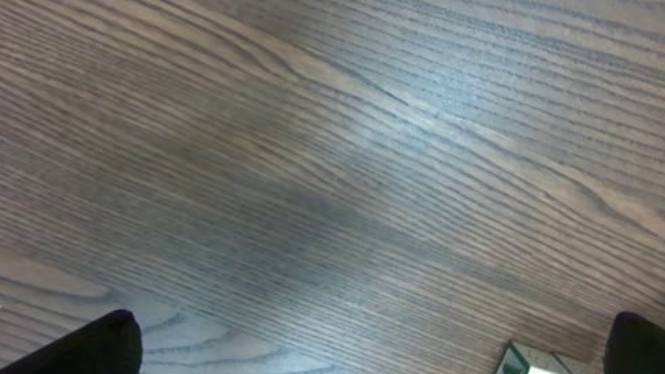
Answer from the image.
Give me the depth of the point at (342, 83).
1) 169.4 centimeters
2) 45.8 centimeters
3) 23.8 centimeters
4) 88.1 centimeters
3)
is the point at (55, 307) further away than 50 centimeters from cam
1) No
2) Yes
1)
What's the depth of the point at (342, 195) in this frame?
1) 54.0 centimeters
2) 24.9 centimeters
2)
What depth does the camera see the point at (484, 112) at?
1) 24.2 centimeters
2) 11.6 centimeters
1)
